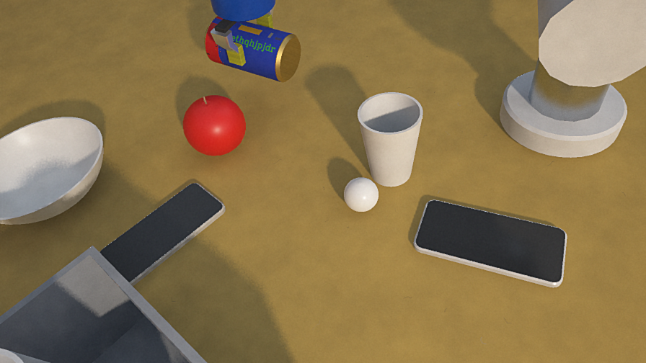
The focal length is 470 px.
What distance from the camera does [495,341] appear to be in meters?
0.43

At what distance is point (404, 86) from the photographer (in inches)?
27.09

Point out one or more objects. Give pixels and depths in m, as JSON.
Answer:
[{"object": "phone", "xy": [163, 232], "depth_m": 0.548}, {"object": "can", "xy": [258, 50], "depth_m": 0.613}, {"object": "bowl", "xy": [47, 168], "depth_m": 0.653}, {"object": "cup", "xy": [390, 147], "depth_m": 0.503}]

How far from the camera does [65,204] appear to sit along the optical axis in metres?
0.56

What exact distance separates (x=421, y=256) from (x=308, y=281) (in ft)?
0.40

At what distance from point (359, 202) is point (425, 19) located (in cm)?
44.0

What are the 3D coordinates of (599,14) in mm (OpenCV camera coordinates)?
(259, -157, 436)

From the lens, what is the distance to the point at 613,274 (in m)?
0.46

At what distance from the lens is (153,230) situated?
553 millimetres

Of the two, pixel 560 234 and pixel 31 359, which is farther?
pixel 560 234

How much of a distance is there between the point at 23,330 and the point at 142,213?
0.719 feet

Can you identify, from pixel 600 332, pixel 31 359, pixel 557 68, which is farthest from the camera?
pixel 557 68

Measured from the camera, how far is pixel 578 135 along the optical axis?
1.759 feet

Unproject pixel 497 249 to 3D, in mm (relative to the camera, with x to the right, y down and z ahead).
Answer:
(180, 70, 480)

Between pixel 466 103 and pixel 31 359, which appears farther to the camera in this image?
pixel 466 103

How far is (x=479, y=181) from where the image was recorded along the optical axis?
21.76 inches

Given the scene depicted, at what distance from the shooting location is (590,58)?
18.51 inches

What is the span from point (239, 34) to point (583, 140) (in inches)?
17.58
